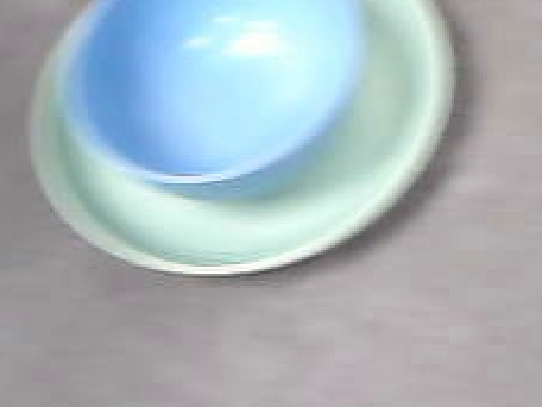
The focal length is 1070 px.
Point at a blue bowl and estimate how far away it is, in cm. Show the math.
Location: (210, 67)
Endpoints: (89, 12), (341, 113)
Apparent span = √((341 - 89)² + (113 - 12)²) = 271 px
Physical span ≈ 12.9 cm
Depth = focal length × physical span / apparent span = 1070 × 12.9 / 271 = 50.9 cm
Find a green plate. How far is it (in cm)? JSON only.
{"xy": [386, 139], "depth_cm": 50.2}
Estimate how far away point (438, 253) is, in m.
0.475
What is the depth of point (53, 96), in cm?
55.5
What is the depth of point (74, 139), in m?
0.539
